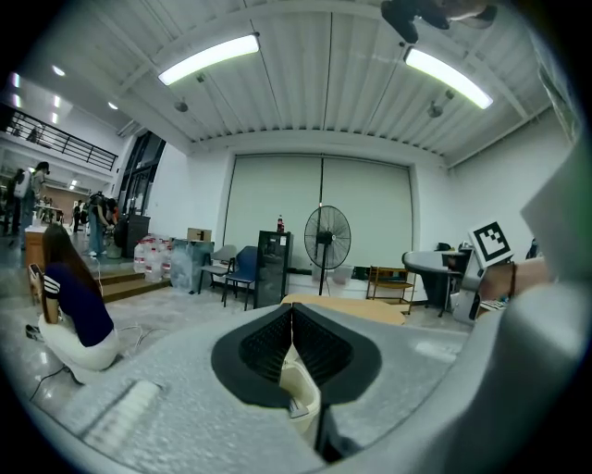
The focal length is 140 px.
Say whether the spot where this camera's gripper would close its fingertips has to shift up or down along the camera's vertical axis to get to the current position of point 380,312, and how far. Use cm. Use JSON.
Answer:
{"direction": "down", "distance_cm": 58.2}

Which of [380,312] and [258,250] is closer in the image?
[380,312]

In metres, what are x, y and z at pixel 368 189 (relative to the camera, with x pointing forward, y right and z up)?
(2.255, 1.373, 0.813)

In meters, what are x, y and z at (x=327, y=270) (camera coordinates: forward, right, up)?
(1.991, 0.532, -0.534)

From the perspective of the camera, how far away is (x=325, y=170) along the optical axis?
93.01 inches

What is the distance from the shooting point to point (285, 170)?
8.011 feet

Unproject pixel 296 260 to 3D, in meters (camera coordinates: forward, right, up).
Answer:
(2.327, 0.077, -0.438)

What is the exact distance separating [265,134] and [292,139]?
1.707 feet

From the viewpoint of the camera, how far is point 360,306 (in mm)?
1055

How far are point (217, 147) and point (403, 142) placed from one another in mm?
3623

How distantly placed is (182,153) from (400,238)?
477.3cm

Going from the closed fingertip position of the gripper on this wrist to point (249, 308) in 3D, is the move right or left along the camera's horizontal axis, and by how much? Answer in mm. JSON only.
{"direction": "left", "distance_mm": 567}

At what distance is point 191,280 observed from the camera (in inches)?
69.03

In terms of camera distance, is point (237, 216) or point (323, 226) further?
point (237, 216)

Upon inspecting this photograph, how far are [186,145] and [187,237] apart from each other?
1995 mm

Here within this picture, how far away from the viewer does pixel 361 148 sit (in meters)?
2.04

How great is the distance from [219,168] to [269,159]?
983 millimetres

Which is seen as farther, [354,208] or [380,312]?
[354,208]

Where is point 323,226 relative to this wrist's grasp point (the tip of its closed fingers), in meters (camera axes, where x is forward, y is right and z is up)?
(1.636, 0.391, 0.159)

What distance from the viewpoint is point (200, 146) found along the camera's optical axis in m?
2.41

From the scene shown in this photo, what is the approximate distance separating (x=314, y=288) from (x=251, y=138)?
2858 millimetres

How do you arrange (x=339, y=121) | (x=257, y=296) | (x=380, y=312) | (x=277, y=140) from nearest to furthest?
1. (x=380, y=312)
2. (x=257, y=296)
3. (x=339, y=121)
4. (x=277, y=140)

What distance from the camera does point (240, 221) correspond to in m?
2.48

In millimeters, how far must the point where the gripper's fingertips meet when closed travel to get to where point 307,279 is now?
2228

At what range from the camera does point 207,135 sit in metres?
2.26

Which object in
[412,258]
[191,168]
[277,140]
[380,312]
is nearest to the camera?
[412,258]

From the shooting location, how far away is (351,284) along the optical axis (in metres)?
2.07
